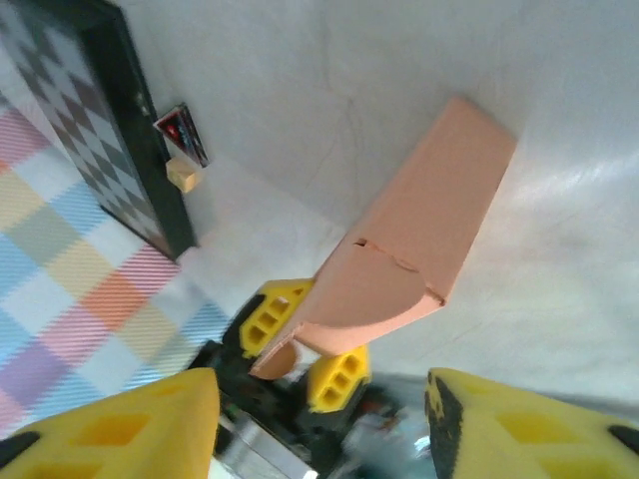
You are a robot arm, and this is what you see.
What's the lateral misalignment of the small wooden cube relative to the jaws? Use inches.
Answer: left: 5.8 inches
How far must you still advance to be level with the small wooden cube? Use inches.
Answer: 13.8 inches
